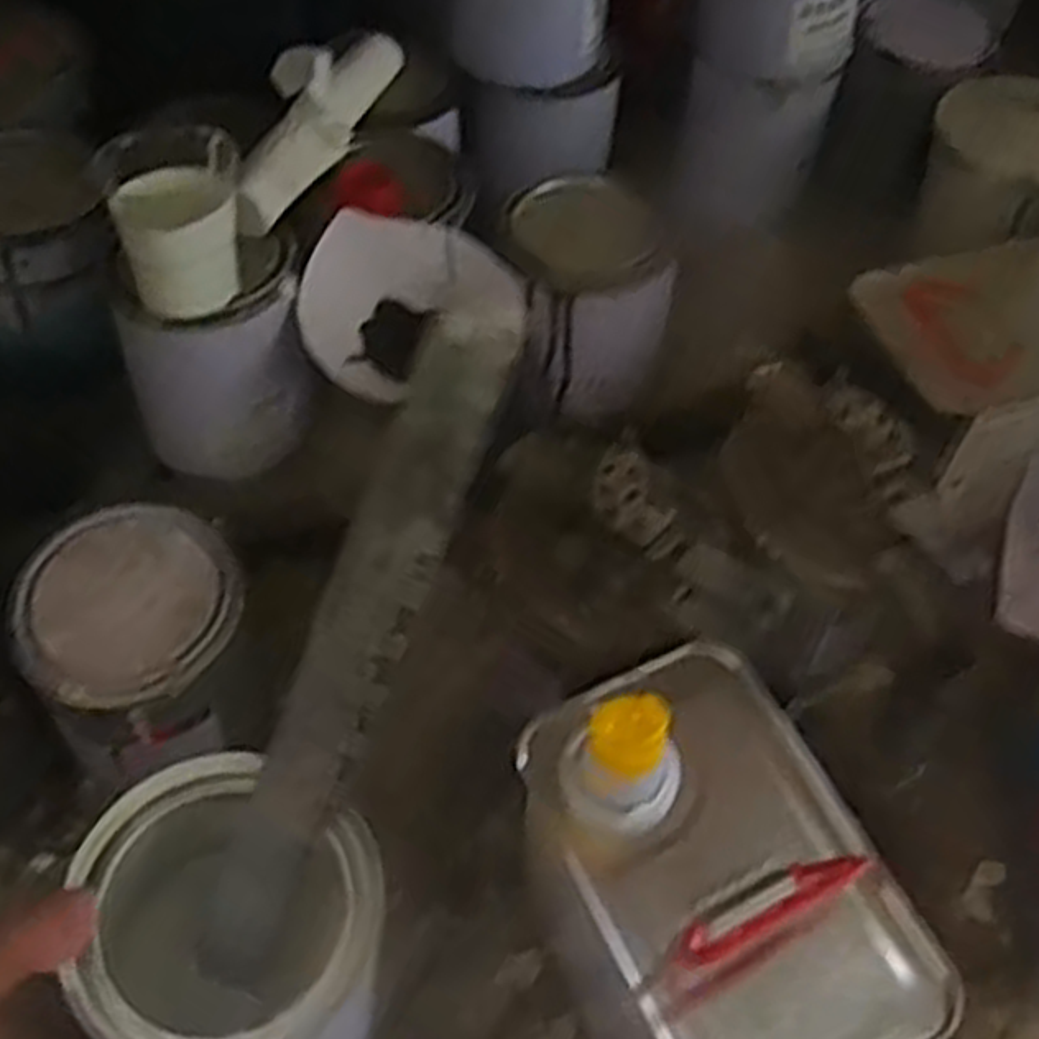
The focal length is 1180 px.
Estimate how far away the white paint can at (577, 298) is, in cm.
71.5
